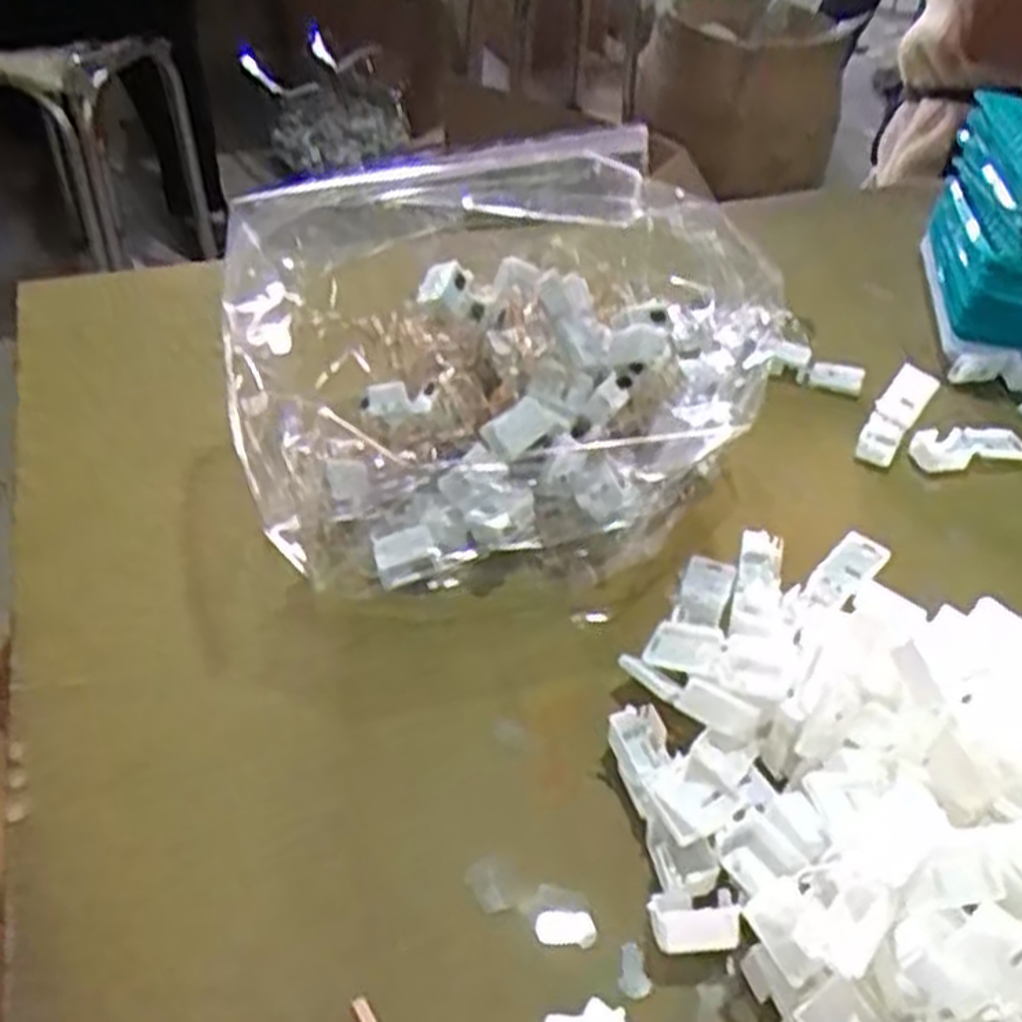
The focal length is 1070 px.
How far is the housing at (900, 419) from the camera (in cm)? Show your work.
Endpoints: (922, 371), (864, 463)
Real span ≈ 5.4 cm
Span in the image = √((922 - 864)² + (463 - 371)²) = 109 px
Distance from the camera = focal length · real span / span in the image = 1070 · 5.4 / 109 = 53.0 cm
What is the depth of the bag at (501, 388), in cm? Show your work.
Endpoints: (224, 315), (786, 315)
Real span ≈ 24.9 cm
Span in the image = 786 - 224 = 562 px
Distance from the camera = focal length · real span / span in the image = 1070 · 24.9 / 562 = 47.4 cm
